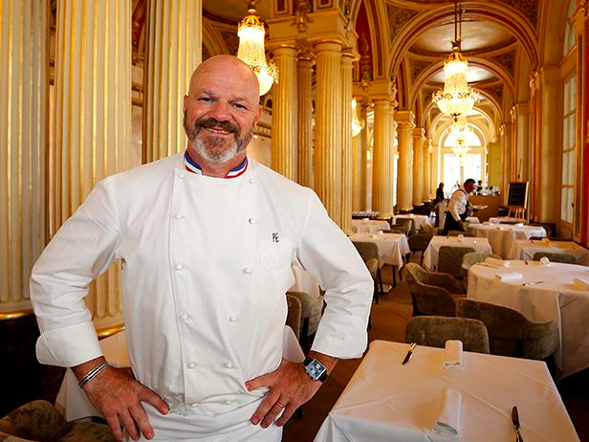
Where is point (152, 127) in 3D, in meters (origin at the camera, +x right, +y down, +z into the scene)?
(-0.97, -0.64, 2.96)

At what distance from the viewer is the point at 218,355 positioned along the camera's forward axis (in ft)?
3.93

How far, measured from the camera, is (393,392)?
1.73 metres

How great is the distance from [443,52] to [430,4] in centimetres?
470

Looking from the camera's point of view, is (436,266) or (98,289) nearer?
(98,289)

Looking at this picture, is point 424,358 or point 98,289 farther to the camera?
point 98,289

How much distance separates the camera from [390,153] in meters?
12.1

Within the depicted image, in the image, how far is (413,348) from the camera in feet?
6.95

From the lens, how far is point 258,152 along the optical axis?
15.2 metres

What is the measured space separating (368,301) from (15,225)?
2365 mm

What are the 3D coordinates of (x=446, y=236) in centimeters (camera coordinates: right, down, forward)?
(241, 24, 687)

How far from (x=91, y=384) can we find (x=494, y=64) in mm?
16747

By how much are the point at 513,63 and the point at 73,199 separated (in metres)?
15.8

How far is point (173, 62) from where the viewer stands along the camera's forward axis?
115 inches

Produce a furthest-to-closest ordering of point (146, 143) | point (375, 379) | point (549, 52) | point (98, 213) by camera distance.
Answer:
point (549, 52) > point (146, 143) > point (375, 379) > point (98, 213)

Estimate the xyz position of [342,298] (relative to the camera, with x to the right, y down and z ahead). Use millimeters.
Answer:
(144, 230, 1304)

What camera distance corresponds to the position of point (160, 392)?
47.8 inches

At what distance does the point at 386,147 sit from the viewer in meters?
12.0

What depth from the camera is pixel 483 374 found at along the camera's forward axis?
1.87 meters

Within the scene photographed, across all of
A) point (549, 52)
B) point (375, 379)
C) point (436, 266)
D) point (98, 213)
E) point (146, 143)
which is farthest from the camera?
point (549, 52)

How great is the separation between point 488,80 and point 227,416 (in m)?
20.8

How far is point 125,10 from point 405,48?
10952 millimetres

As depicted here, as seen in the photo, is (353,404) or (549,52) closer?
(353,404)
